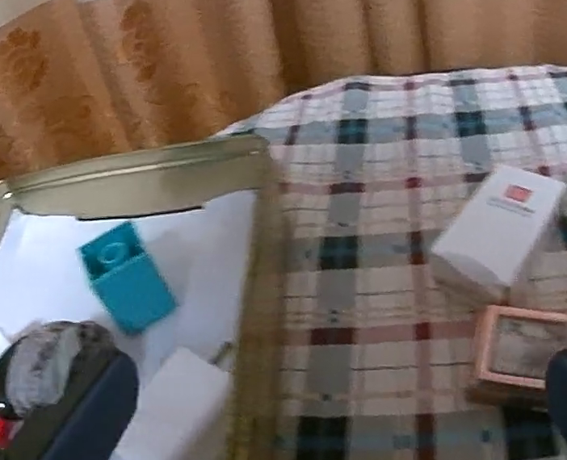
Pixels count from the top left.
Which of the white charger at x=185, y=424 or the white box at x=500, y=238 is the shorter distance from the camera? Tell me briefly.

Looks like the white charger.

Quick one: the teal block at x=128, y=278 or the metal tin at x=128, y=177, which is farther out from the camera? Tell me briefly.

Probably the metal tin.

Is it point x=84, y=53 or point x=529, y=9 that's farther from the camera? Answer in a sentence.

The more distant is point x=84, y=53.

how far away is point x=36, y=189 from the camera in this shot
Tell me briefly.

Somewhere near 29.9 cm.

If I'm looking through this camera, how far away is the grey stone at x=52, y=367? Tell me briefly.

Looks like 16.8 cm.

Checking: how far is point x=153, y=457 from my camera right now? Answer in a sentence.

I'd say 15.9 cm.

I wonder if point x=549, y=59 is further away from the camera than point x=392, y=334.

Yes

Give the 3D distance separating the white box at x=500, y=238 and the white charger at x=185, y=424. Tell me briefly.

Just about 15.6 cm.

